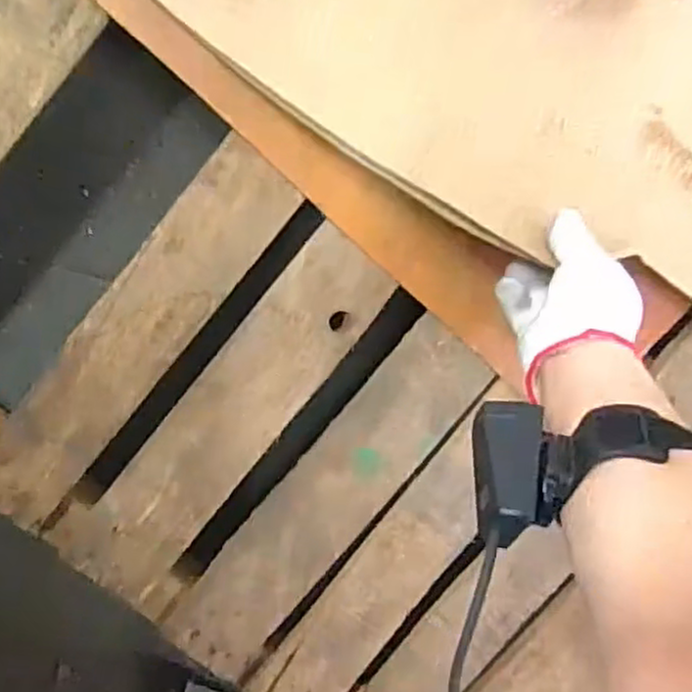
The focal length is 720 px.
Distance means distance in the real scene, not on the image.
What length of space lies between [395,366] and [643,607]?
332 mm

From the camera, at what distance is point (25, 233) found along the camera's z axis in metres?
0.624

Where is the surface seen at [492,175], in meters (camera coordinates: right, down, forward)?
(0.103, -0.120, 0.540)

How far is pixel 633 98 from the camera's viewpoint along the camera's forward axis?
0.570m

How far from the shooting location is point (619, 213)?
550 mm

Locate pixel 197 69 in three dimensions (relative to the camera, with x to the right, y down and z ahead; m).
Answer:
(-0.113, -0.204, 0.549)

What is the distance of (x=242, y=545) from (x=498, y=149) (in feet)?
1.202

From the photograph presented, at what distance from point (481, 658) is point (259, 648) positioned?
0.188m

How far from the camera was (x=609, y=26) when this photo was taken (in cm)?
57.0

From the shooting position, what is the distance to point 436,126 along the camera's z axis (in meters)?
0.545

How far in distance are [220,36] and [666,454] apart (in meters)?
0.422

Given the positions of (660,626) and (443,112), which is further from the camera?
(443,112)

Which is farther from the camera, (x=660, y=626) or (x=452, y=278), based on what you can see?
(x=452, y=278)

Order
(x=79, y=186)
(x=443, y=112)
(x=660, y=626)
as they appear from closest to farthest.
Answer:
(x=660, y=626) → (x=443, y=112) → (x=79, y=186)

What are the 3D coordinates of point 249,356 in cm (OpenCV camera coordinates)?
(-7.9, 1.0, 56.9)

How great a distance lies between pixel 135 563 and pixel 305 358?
219 mm

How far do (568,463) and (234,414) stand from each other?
11.62 inches

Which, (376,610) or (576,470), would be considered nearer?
(576,470)

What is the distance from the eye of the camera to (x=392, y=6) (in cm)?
55.5

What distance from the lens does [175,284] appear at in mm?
556

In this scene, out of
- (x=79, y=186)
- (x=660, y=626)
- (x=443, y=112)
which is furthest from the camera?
(x=79, y=186)

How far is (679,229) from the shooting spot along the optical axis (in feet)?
1.843

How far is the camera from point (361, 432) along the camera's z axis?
583 millimetres
